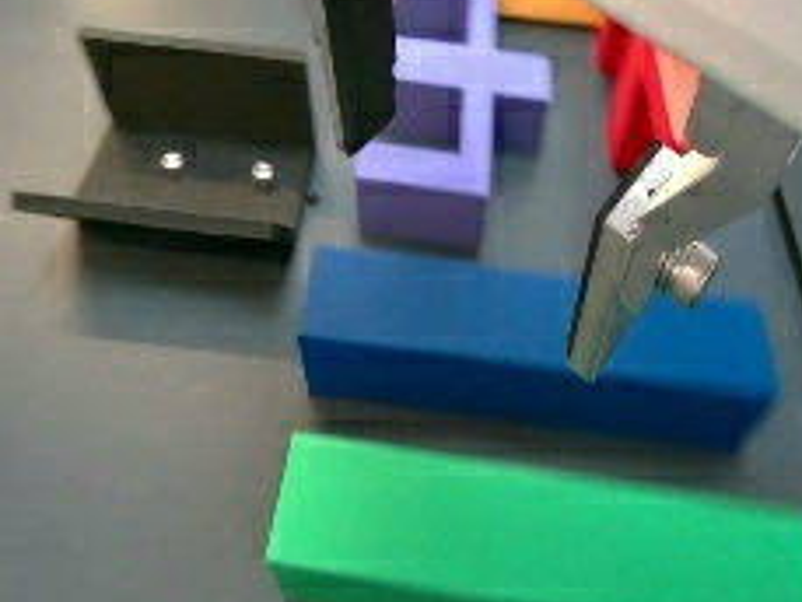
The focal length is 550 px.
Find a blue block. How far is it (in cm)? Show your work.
Location: (386, 327)
Edge pixels: (301, 317), (777, 380)
Size in pixels = √((777 - 301)² + (380 - 317)²) = 480 px
Real size ≈ 19.8 cm
Distance = focal length · real size / size in pixels = 550 · 19.8 / 480 = 22.7 cm
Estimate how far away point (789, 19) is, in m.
0.057
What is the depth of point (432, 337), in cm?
22.5
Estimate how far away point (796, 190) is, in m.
0.311
